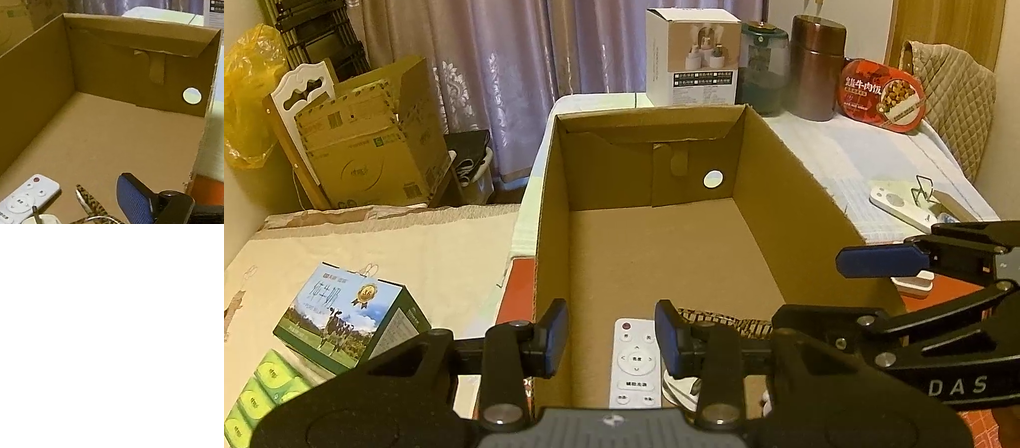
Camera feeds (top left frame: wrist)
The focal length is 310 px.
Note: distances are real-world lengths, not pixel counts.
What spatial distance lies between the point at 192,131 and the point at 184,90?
0.054 metres

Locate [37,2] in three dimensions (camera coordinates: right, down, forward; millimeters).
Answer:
(-272, -416, 1086)

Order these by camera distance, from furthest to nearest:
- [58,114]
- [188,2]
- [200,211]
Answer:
[188,2], [58,114], [200,211]

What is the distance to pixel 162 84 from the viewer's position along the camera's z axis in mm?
395

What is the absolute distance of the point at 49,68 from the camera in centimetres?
39.2

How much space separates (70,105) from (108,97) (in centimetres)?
5.7

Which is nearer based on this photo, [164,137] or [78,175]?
[78,175]

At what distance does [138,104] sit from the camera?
431 mm

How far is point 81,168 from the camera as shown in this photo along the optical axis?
34.8cm

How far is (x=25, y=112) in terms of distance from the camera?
365 millimetres

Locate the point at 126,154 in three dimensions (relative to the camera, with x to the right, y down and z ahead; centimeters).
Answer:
(1.8, 5.0, 36.2)

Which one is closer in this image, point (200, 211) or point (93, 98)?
point (200, 211)

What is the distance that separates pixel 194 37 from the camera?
337 mm

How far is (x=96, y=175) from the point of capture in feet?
1.112

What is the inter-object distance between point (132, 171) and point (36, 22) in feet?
3.031

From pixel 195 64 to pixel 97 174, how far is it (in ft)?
0.571

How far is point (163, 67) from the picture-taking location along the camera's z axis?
378mm

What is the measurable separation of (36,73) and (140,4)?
1.382 metres

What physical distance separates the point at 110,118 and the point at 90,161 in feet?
0.269

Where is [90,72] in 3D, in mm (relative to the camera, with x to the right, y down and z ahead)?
(-31, -56, 436)

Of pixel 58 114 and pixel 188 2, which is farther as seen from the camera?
pixel 188 2

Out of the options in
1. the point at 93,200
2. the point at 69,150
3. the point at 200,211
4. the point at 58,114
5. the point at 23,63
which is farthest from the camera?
the point at 58,114

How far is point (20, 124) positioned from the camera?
360 mm
